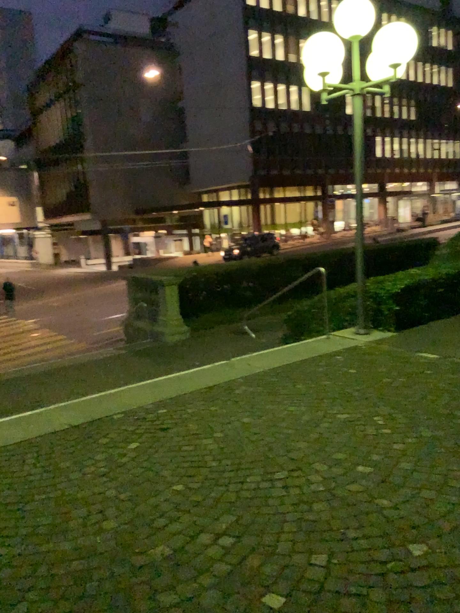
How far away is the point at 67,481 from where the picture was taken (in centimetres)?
338

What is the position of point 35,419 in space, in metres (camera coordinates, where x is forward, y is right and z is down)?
(4.59, -1.73, 1.07)

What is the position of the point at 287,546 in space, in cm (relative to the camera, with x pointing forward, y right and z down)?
(254, 29, 122)

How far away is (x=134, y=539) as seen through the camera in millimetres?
2674

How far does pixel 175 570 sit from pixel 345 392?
271cm

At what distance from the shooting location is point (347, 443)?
12.0 ft

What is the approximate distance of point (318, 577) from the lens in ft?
7.56

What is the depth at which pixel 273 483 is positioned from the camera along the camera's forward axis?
3146 millimetres

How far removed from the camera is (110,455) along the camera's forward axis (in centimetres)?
374

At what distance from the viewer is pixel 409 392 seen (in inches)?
180

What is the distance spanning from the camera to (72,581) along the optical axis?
2.37 m

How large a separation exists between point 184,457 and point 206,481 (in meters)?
0.41

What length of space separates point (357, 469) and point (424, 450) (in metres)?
0.55

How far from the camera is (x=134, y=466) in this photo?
3.51 m

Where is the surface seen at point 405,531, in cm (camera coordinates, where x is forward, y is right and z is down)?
(258, 89, 117)

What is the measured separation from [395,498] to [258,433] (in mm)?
1269
